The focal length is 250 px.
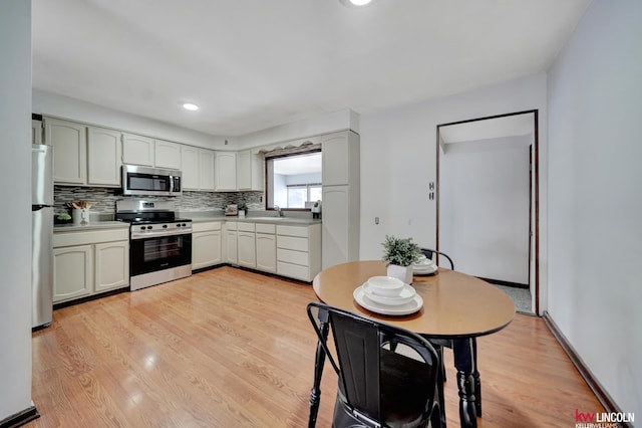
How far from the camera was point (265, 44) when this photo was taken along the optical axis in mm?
1974

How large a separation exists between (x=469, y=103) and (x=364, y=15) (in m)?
1.79

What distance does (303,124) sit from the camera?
12.4 ft

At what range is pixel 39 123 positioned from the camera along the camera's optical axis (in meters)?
2.43

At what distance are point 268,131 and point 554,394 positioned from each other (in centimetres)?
436

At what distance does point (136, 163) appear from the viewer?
3590mm

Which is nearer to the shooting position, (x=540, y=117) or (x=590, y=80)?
(x=590, y=80)

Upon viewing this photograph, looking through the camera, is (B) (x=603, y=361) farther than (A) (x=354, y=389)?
Yes

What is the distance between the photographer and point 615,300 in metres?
1.35

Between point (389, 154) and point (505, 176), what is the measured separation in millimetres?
1677

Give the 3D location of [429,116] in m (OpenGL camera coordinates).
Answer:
(1.33, 1.20, -3.04)

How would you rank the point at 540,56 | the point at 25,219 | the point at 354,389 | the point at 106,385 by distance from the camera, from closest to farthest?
the point at 354,389
the point at 25,219
the point at 106,385
the point at 540,56

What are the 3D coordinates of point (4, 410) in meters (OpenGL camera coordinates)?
(-1.62, -1.01, -1.28)

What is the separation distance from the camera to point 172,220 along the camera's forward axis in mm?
3725

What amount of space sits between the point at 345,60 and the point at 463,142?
8.34 ft

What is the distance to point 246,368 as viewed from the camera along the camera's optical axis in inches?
69.4

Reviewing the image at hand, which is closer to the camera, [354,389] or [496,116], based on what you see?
[354,389]

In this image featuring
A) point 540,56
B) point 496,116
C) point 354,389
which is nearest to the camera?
point 354,389

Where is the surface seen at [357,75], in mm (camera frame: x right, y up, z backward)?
(364, 1372, -2473)

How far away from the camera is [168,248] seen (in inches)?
144

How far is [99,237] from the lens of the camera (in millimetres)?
2992

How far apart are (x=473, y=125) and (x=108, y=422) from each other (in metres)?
4.20

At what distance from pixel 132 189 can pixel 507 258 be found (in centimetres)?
537
